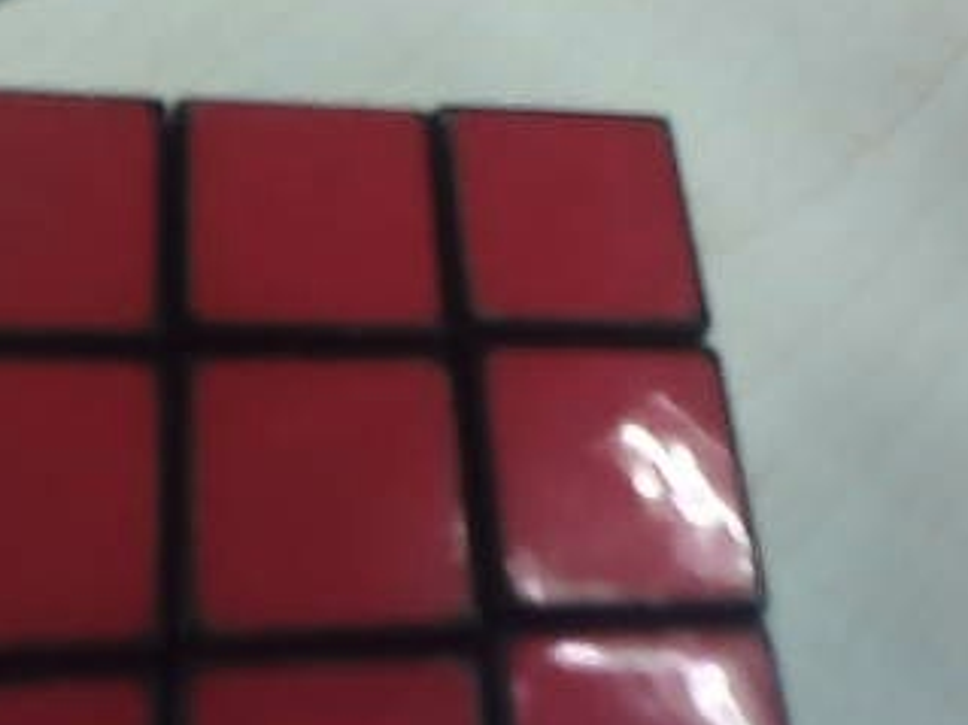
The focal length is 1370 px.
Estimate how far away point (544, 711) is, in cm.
8.2
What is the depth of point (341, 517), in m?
0.09
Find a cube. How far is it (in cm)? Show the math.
Pixel: (304, 532)
Endpoints: (192, 495), (462, 495)
Apparent size = 462 - 192 = 270 px
Actual size ≈ 1.7 cm
Depth = focal length * actual size / apparent size = 1370 * 1.7 / 270 = 8.6 cm
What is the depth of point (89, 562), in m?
0.08
